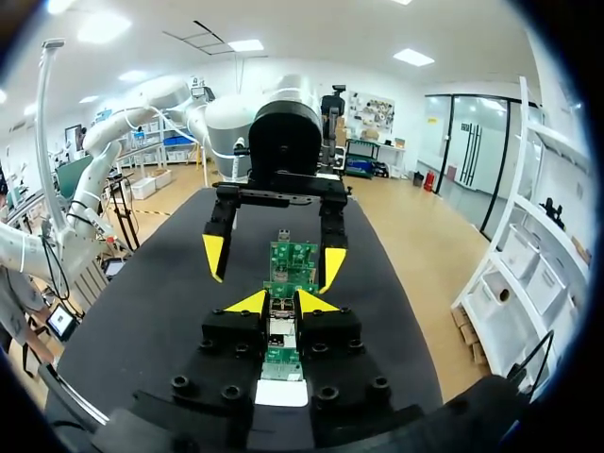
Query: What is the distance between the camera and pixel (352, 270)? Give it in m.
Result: 0.440m.
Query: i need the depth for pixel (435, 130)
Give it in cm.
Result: 343.4cm.
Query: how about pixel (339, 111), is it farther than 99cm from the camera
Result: Yes.
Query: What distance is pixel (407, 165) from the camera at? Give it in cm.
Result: 429.6cm.
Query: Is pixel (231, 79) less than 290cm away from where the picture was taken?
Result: No.
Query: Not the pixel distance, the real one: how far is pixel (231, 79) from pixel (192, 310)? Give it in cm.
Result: 488.0cm.
